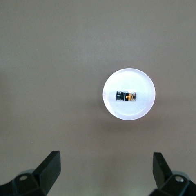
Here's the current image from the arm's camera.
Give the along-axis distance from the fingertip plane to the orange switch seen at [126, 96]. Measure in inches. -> 15.9 inches from the fingertips.
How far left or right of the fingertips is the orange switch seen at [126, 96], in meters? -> My estimate is 0.044 meters to the right.
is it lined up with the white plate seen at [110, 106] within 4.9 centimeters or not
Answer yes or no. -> Yes
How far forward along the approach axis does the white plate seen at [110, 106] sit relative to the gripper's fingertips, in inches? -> 16.2 inches from the fingertips.
